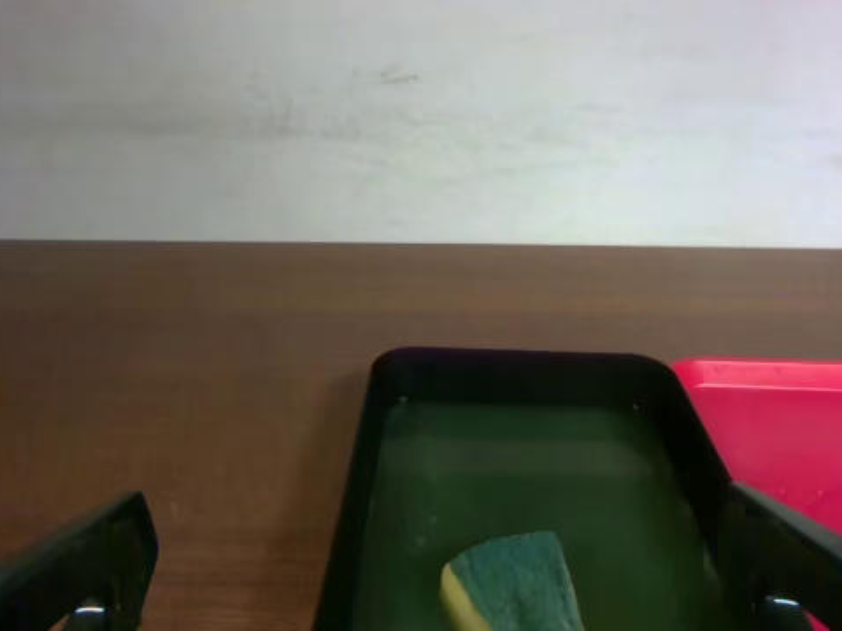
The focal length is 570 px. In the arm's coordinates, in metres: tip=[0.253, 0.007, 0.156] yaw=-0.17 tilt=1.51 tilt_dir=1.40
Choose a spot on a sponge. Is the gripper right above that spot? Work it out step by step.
Sponge: pixel (516, 581)
Going straight down, the gripper lands: below the image
Offset right in the image ≈ 0.036 m
Offset up in the image ≈ 0.086 m
Image right, in the arm's axes = (cos(yaw), sin(yaw)) = (cos(-0.17), sin(-0.17)) = (0.986, -0.169)
Image up, in the arm's axes = (-sin(yaw), cos(yaw)) = (0.169, 0.986)
Move = offset right × image right + offset up × image up = 0.036 × (0.986, -0.169) + 0.086 × (0.169, 0.986) = (0.050, 0.079) m
New position = tip + move = (0.253, 0.007) + (0.050, 0.079) = (0.303, 0.086) m
Length of the move = √(0.050² + 0.079²) = 0.093 m
Lined up (within 0.02 m)? 0.093 ≥ 0.02, so no
